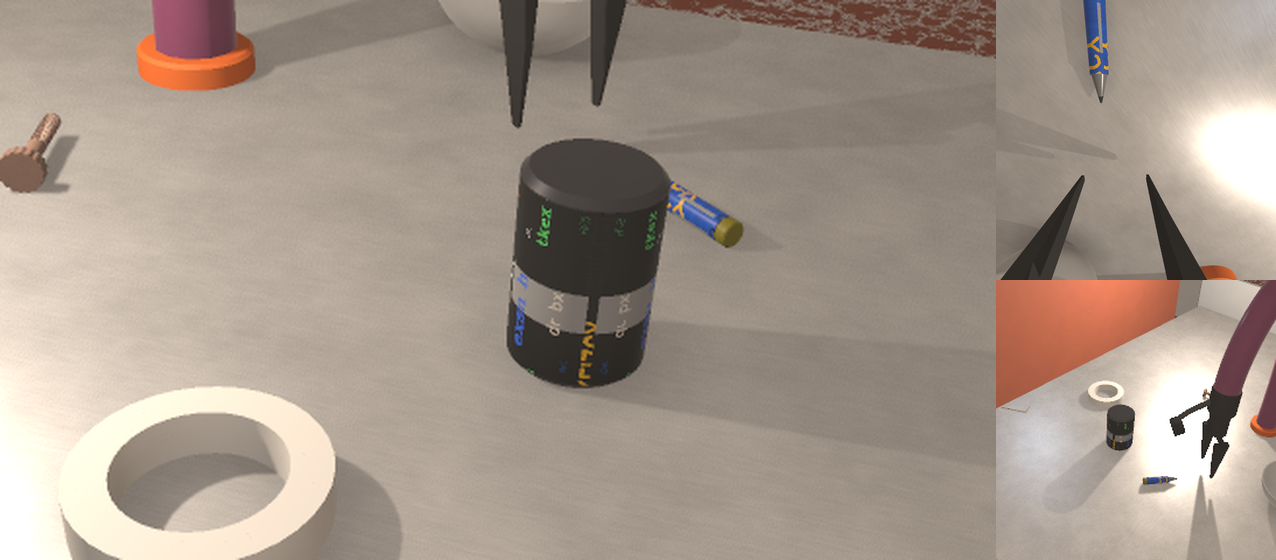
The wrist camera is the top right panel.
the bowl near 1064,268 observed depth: 160 millimetres
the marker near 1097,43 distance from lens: 110 millimetres
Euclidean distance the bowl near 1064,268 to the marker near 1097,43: 254 millimetres
